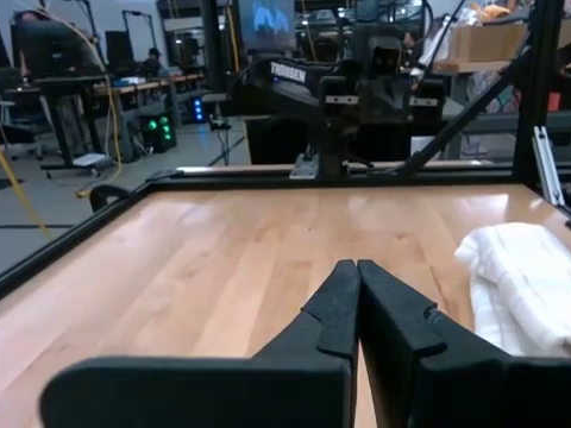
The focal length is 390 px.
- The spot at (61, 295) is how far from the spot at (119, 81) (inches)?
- 183.9 inches
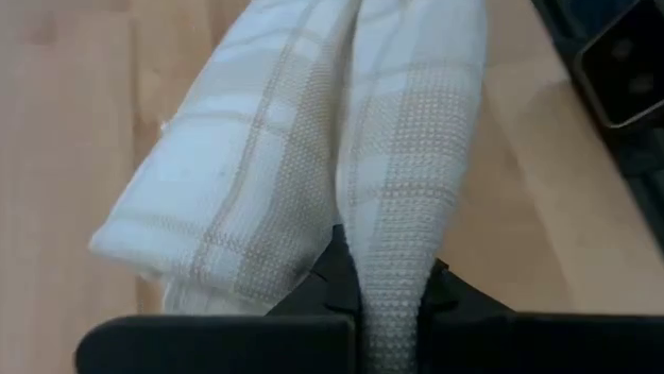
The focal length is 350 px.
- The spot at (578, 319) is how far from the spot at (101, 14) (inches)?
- 11.2 inches
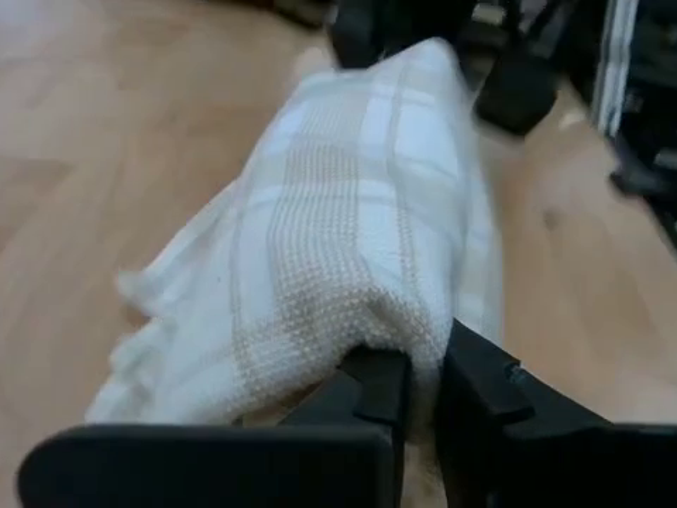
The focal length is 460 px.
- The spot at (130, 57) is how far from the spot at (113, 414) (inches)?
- 12.7 inches
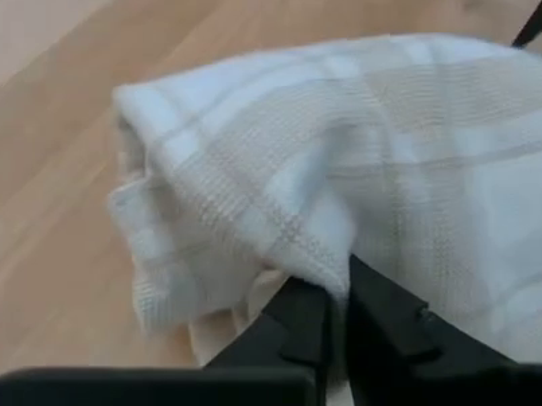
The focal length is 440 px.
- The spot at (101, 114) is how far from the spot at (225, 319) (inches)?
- 4.6 inches
